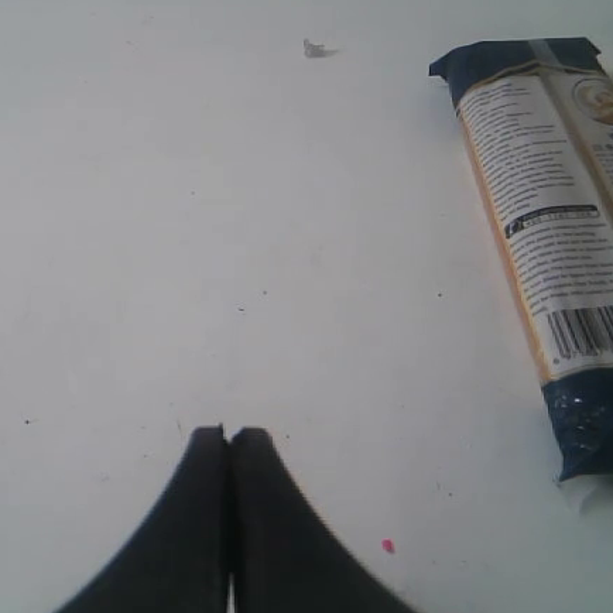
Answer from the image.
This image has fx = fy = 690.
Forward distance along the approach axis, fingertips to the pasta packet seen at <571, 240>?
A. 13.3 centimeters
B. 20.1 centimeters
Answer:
B
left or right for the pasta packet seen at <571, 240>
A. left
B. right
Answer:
B
